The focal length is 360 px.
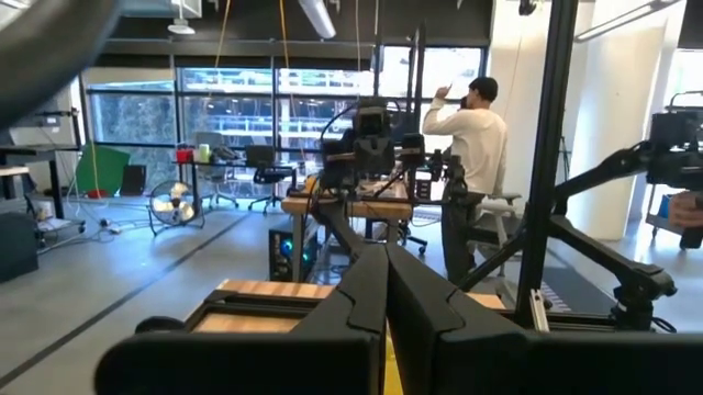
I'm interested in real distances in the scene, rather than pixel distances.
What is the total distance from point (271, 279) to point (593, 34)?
4.09 meters

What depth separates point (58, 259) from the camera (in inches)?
129.52

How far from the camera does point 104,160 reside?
4885 mm

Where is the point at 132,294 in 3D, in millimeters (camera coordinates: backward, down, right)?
(-2697, 716, -1695)

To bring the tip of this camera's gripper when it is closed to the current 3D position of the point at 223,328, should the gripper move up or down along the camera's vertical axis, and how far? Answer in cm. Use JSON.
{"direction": "down", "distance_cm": 26.1}

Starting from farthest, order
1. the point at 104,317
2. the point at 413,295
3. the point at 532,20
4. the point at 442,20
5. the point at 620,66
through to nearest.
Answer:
the point at 442,20
the point at 532,20
the point at 620,66
the point at 104,317
the point at 413,295

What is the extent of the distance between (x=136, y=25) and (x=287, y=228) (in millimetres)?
4212

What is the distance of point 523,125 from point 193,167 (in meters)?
4.23

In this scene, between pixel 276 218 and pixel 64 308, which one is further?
pixel 276 218

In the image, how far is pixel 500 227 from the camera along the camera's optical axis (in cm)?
230.3

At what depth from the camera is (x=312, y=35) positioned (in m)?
4.82

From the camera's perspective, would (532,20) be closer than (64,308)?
No

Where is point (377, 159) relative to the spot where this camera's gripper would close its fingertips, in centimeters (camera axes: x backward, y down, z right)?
(-50.0, -9.0, 3.0)

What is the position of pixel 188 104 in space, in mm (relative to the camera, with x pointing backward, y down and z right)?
(-5079, -1385, -2376)

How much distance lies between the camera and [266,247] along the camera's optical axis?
3.81 m

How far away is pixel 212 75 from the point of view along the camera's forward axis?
5.00m

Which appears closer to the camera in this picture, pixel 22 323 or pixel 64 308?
pixel 22 323

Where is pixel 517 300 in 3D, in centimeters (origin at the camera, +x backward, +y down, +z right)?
(-80.5, 22.5, 37.3)

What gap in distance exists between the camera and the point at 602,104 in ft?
12.18

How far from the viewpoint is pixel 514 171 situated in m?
4.31

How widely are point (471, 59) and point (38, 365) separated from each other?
5.13 metres

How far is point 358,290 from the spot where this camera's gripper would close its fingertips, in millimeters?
36

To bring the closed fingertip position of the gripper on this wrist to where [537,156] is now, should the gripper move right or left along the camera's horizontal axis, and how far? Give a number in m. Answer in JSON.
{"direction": "right", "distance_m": 0.362}

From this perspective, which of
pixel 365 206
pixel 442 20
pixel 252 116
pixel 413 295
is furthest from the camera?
pixel 252 116

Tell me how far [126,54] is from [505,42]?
5138 millimetres

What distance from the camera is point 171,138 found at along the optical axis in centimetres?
516.1

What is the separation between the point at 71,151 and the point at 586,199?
5906 millimetres
